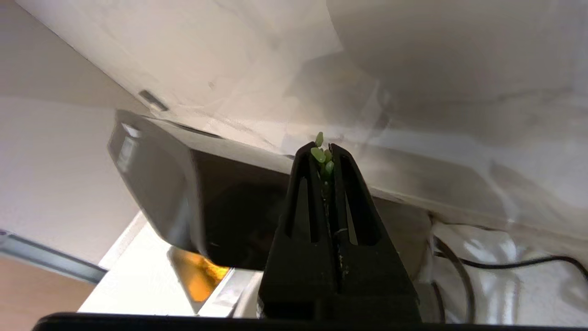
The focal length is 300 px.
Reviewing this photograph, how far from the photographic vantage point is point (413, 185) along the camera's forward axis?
384 millimetres
